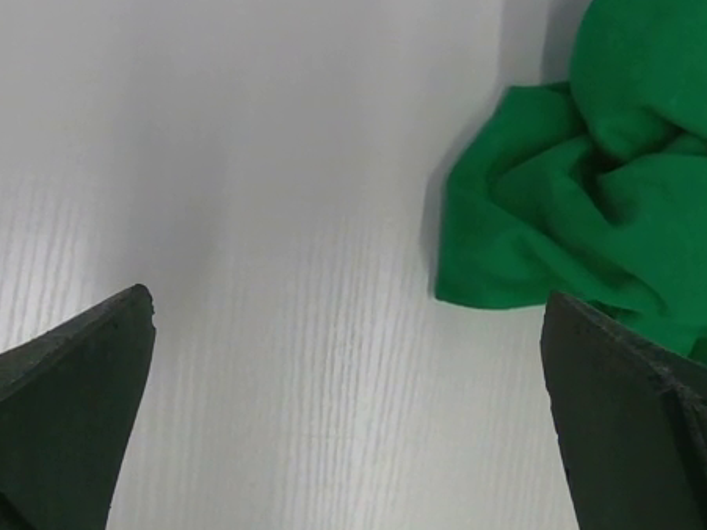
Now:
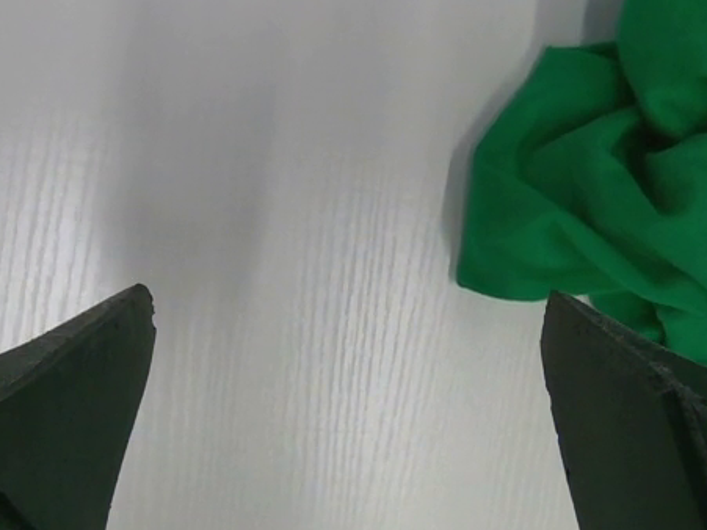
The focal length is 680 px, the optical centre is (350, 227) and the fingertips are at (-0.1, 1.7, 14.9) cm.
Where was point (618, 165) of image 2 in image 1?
[574, 185]
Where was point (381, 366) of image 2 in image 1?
[368, 374]
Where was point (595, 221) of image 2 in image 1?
[556, 234]
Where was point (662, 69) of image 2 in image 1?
[607, 101]
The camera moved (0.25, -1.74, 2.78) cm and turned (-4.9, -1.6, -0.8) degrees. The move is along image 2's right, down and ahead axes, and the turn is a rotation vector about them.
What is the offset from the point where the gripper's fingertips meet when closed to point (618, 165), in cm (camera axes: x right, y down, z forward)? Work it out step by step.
Match in image 1: (574, 185)
Lens distortion: small
Corrected for the turn = (574, 185) rotated by (4.9, 1.6, 0.8) degrees = (598, 129)
Disparity in y = 129 − 165 = -36 px
Pixels from centre = 129 − 227 = -98 px
Depth = (focal length × move down − pixels from centre × move ahead) ÷ disparity = (680 × (-1.74) − (-98) × 2.78) ÷ (-36) = (-1183.2 − (-272.44)) ÷ (-36) = -910.76 ÷ (-36) = 25.3 cm
Right of the camera = (x − centre x) × depth ÷ focal length = (618 − 350) × 25.3 ÷ 680 = 10.0 cm
Down from the camera = (y − centre y) × depth ÷ focal length = (165 − 227) × 25.3 ÷ 680 = -2.3 cm
From the fingertips = (right, down, depth) − fingertips = (10.0, -2.3, 25.3) − (-0.1, 1.7, 14.9) = (10.1, -4.0, 10.4) cm
If I closed now, would that point be between the fingertips? no
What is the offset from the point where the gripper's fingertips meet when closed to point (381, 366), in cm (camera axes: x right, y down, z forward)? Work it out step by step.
Match in image 1: (368, 374)
Lens distortion: small
Corrected for the turn = (368, 374) rotated by (4.9, 1.6, 0.8) degrees = (385, 315)
Disparity in y = 315 − 366 = -51 px
Pixels from centre = 315 − 227 = 88 px
Depth = (focal length × move down − pixels from centre × move ahead) ÷ disparity = (680 × (-1.74) − 88 × 2.78) ÷ (-51) = (-1183.2 − 244.64) ÷ (-51) = -1427.84 ÷ (-51) = 28.0 cm
Right of the camera = (x − centre x) × depth ÷ focal length = (381 − 350) × 28.0 ÷ 680 = 1.3 cm
Down from the camera = (y − centre y) × depth ÷ focal length = (366 − 227) × 28.0 ÷ 680 = 5.7 cm
From the fingertips = (right, down, depth) − fingertips = (1.3, 5.7, 28.0) − (-0.1, 1.7, 14.9) = (1.4, 4.0, 13.1) cm
If I closed now, would that point be between the fingertips? no
